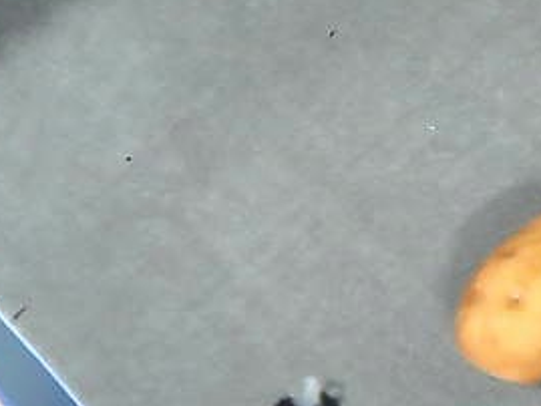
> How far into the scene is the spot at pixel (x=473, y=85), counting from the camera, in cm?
About 52.4 centimeters from the camera.
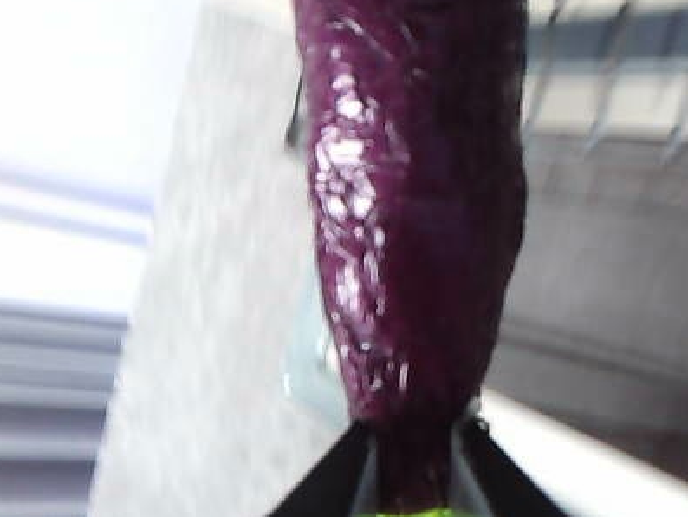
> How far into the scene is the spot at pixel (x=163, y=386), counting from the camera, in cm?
About 60.8 centimeters from the camera.
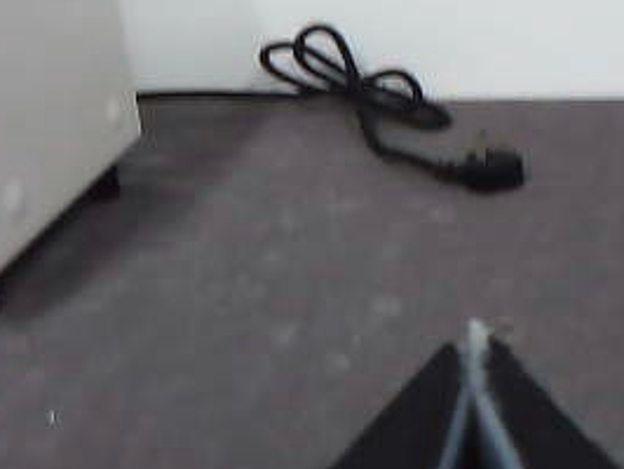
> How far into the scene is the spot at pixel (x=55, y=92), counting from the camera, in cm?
About 59.3 centimeters from the camera.
